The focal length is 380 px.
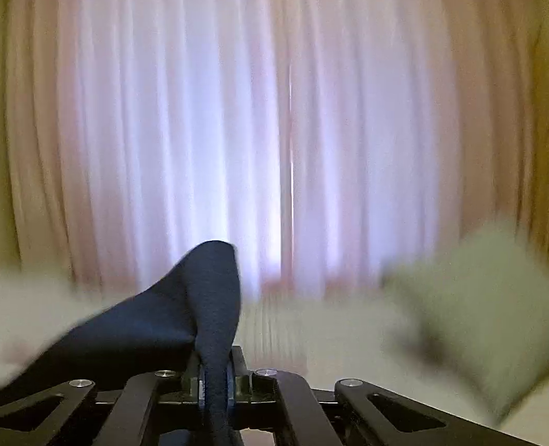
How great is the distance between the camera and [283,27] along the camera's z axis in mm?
1315

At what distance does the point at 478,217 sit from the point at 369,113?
1.932ft

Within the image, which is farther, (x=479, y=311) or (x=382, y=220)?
(x=382, y=220)

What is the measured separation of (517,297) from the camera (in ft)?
2.251

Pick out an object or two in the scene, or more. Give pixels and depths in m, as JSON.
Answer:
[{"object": "green pillow", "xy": [487, 312], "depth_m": 0.685}, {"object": "pink curtain", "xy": [259, 99], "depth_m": 1.355}]

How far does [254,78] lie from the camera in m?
1.345

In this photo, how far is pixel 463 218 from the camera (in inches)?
55.65

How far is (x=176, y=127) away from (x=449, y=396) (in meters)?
1.231

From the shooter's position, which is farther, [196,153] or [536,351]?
[196,153]

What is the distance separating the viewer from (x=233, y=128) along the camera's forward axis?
1377 millimetres

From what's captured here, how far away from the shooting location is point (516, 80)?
51.44 inches

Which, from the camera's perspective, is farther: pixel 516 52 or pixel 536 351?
pixel 516 52

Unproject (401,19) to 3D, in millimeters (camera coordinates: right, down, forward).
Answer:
(514, -785, 1304)

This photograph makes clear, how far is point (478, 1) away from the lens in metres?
1.261

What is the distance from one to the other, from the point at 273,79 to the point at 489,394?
46.46 inches

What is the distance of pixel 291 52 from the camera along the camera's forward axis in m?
1.336

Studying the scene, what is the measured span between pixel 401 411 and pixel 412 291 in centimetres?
77.3

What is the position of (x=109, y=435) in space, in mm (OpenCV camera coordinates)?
(-30, 39, 59)
